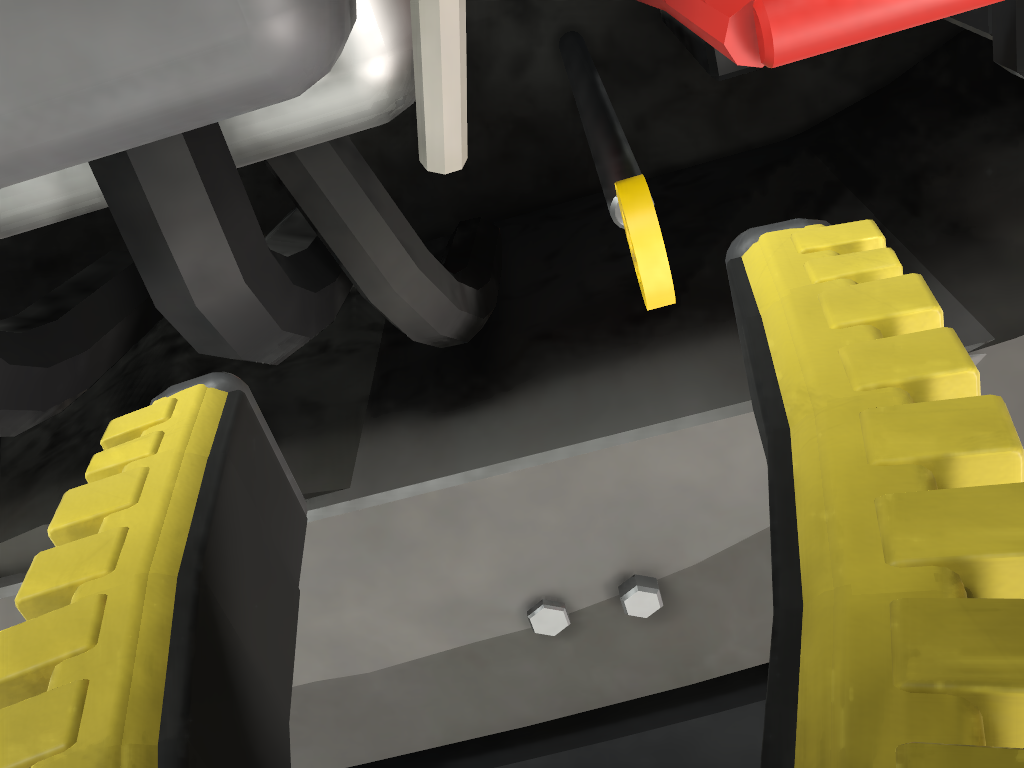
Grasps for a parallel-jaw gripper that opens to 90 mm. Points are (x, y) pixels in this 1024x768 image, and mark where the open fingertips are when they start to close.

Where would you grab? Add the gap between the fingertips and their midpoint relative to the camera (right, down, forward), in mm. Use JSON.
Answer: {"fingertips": [[591, 599], [687, 583]], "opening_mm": 39, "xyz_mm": [51, 83, 382]}

